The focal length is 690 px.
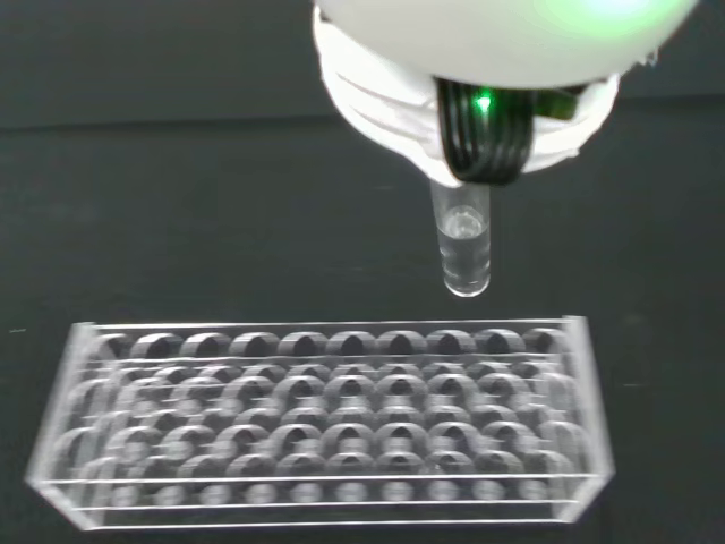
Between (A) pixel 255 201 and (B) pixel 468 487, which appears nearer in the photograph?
(B) pixel 468 487

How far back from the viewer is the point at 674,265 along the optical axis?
522 mm

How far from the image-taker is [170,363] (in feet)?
1.538

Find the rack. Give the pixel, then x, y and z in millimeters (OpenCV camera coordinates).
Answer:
(323, 424), at (-27, 97, 443)

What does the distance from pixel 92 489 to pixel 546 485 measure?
267 mm

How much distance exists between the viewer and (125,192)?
22.22 inches

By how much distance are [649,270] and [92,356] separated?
391 mm

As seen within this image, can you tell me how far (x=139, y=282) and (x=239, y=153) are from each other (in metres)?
0.147

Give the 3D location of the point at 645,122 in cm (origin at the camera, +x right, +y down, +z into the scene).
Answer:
(24.5, -13.2, 61.2)

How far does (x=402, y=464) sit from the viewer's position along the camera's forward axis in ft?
1.407

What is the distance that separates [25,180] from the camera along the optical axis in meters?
0.570

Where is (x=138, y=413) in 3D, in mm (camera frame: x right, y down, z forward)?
(-145, 90, 446)

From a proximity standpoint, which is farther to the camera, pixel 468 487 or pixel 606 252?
pixel 606 252

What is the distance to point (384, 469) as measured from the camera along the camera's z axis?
426mm

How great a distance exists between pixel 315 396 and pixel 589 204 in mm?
272

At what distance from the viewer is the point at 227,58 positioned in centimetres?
66.3

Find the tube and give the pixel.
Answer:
[463,251]

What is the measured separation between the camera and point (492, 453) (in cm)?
43.2

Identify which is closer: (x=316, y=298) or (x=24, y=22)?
(x=316, y=298)
